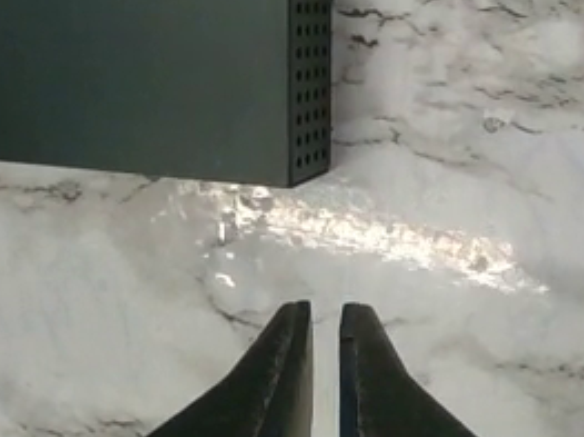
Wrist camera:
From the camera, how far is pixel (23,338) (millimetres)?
279 millimetres
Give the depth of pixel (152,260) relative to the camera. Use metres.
0.251 metres
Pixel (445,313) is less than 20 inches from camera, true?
Yes
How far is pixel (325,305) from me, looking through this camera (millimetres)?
230 millimetres
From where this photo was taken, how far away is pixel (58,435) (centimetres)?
28.2 centimetres
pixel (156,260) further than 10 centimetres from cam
Yes
